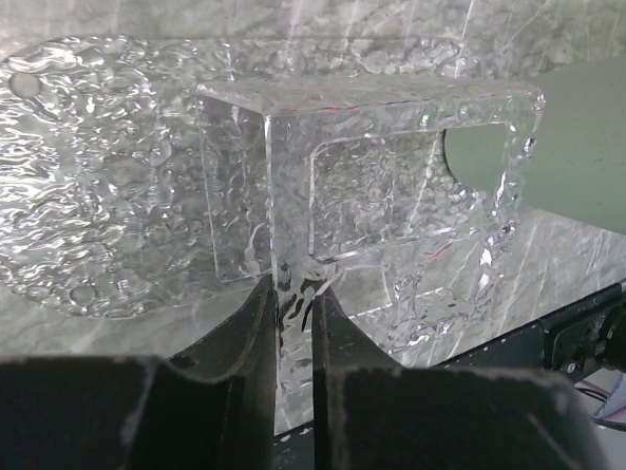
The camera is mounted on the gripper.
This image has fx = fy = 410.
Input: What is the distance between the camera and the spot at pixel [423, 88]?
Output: 0.130 m
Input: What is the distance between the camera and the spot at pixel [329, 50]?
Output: 0.206 m
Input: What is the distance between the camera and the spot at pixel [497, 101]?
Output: 0.127 m
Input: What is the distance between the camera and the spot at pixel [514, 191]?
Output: 0.152 m
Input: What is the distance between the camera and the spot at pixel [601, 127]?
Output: 0.160 m
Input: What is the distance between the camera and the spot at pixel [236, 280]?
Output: 0.210 m
